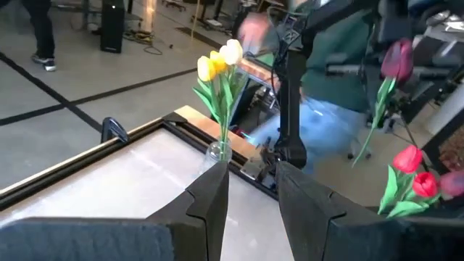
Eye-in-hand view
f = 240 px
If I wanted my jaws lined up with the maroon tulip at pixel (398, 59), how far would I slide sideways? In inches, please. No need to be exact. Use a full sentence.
The sideways correction needed to align the end effector with the maroon tulip at pixel (398, 59) is 10 inches to the right.
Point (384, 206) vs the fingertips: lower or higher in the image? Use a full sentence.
Point (384, 206) is lower in the image.
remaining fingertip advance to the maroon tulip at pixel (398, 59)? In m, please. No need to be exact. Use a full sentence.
The remaining forward travel before the fingers are even with the maroon tulip at pixel (398, 59) is 0.28 metres.
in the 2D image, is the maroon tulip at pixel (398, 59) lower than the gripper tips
No.
